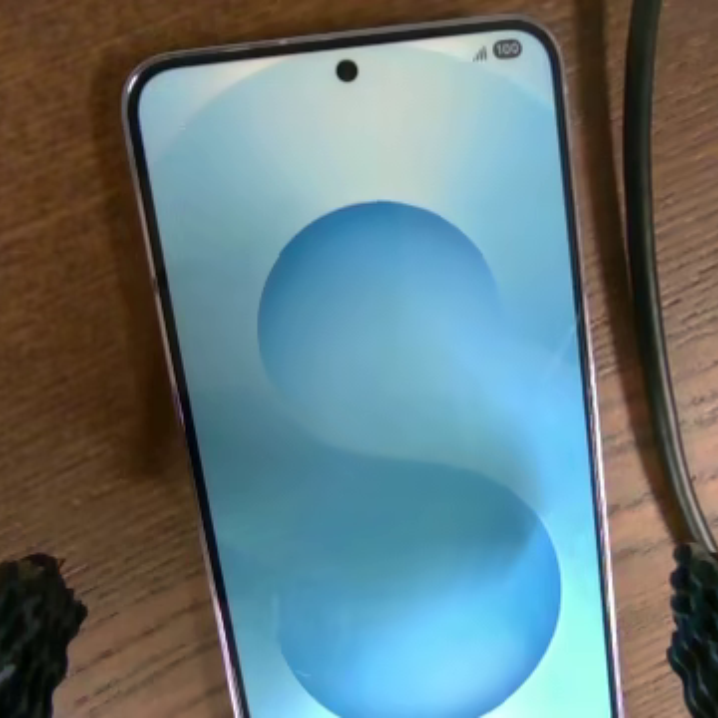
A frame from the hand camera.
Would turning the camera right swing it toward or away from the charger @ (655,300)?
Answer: Toward
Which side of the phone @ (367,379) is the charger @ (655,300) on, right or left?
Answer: Right
